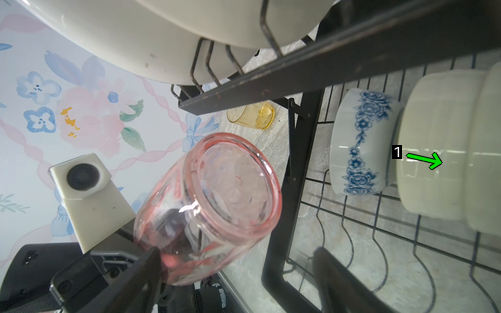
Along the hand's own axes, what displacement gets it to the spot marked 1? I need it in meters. 0.134 m to the right; 0.032 m up; 0.038 m forward.
